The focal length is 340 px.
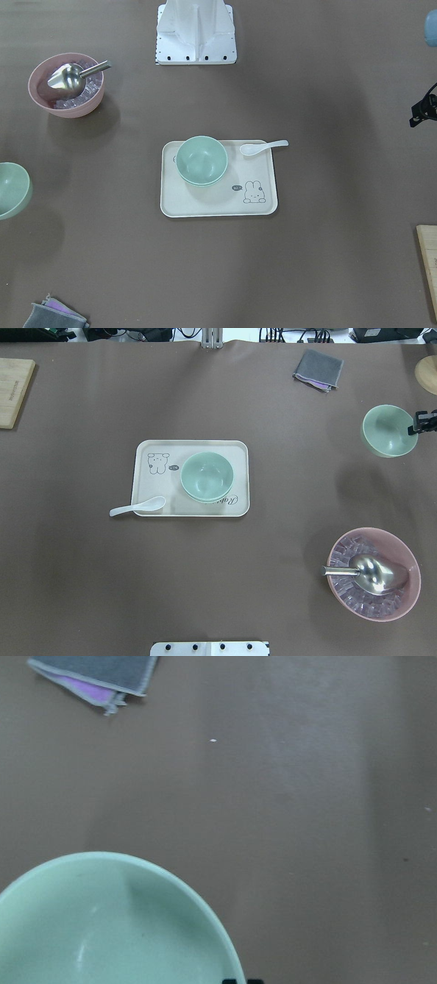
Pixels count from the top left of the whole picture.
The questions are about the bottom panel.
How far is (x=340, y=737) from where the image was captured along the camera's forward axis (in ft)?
0.944

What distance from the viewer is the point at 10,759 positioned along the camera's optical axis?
1.118 feet

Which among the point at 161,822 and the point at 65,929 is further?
the point at 161,822

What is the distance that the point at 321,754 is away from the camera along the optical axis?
288 millimetres

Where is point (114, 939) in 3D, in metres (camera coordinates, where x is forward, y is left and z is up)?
(0.212, 0.065, -0.075)

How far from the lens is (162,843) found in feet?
0.974

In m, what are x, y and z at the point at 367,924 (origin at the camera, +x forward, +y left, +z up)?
(0.254, -0.110, -0.077)

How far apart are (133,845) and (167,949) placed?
113 millimetres

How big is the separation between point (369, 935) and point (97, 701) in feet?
1.024

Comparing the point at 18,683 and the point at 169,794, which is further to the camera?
the point at 18,683

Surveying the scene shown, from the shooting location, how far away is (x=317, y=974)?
252mm

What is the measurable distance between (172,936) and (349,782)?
183 mm

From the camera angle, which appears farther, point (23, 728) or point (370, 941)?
point (23, 728)

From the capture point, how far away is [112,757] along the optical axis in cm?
32.1

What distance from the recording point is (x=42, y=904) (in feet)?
0.636

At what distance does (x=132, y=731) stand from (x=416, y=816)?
25.6 cm

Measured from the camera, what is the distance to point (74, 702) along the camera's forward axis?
1.120ft
